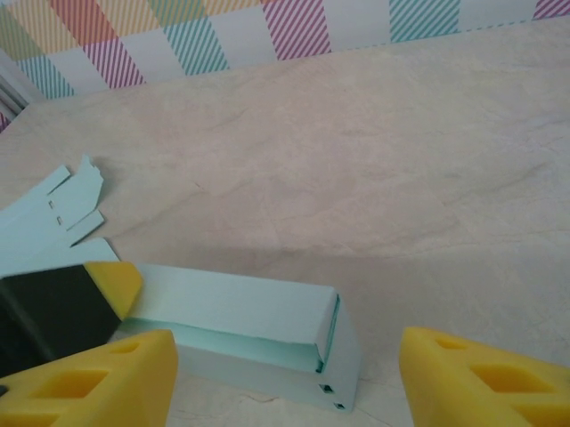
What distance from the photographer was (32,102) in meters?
0.731

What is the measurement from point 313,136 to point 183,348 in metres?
0.294

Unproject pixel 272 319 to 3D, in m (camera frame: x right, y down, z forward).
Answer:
(-0.004, 0.051, 0.171)

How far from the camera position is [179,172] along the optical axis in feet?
1.462

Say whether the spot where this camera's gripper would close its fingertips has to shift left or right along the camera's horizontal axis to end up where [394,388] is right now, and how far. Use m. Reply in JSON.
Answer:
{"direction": "right", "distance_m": 0.075}

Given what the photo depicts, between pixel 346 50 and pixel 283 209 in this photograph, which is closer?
pixel 283 209

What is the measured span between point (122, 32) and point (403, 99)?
47.4 centimetres

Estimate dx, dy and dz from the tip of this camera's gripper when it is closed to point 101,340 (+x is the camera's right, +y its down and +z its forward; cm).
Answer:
(-8.7, 2.5, 7.3)

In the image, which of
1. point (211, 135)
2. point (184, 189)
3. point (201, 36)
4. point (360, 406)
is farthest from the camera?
point (201, 36)

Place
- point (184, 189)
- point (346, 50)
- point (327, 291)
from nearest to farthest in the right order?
1. point (327, 291)
2. point (184, 189)
3. point (346, 50)

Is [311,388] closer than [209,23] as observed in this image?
Yes

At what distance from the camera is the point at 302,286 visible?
0.599 ft

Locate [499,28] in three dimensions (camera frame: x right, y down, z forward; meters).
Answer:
(0.278, -0.238, 0.441)

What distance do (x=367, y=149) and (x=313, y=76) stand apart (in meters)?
0.176

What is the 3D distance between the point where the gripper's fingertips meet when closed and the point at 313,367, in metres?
0.078

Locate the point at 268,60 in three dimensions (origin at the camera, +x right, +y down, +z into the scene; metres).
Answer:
(-0.020, -0.251, 0.568)

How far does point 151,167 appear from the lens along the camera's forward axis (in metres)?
0.468

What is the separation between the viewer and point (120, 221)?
16.49 inches

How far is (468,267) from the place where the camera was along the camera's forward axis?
270 millimetres

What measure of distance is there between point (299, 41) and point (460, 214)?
37.5 cm

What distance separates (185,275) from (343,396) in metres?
0.117

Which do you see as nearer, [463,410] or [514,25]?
[463,410]

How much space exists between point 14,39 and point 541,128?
83.0 cm

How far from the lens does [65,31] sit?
1.968 ft

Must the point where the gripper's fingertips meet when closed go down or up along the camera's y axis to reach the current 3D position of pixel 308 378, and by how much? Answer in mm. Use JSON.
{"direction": "down", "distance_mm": 46}

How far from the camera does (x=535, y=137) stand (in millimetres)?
325

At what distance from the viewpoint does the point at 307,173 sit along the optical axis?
38.0cm
